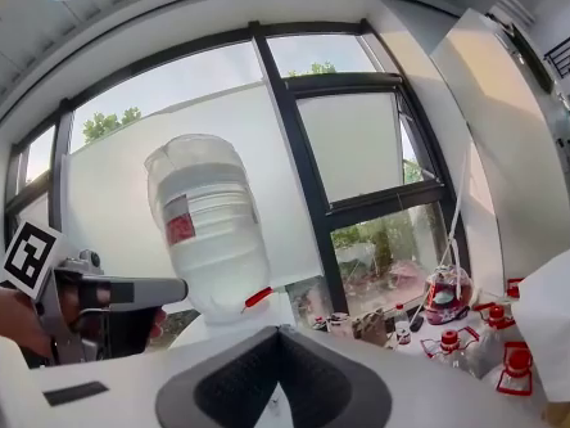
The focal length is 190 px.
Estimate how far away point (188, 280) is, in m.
0.41
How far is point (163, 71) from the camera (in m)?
1.04
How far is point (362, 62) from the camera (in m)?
1.16
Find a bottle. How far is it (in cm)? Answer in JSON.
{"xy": [202, 228], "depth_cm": 40.4}
